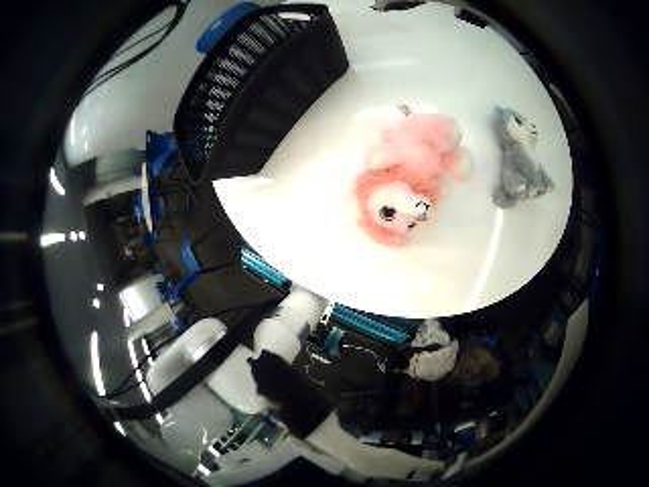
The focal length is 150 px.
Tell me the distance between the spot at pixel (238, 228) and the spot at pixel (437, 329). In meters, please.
1.203 metres
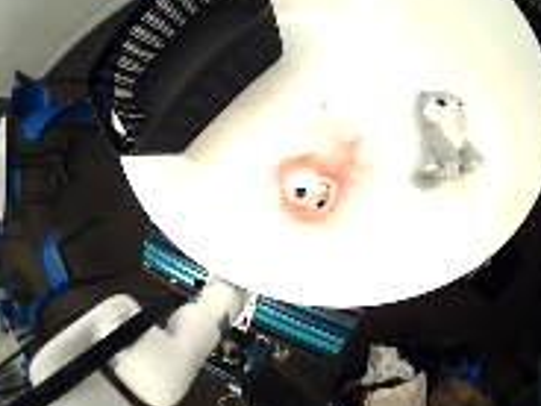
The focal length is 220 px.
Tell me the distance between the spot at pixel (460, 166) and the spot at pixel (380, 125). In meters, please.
0.144 metres
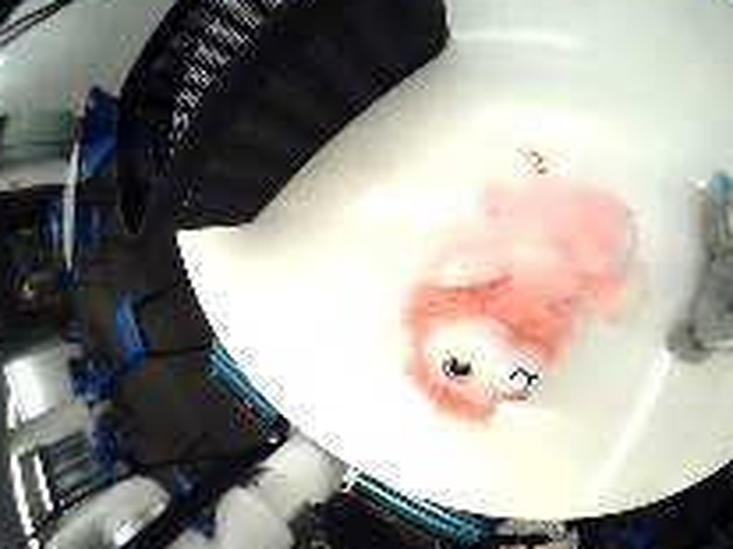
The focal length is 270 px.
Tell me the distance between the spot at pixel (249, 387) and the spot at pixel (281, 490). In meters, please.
0.250 metres
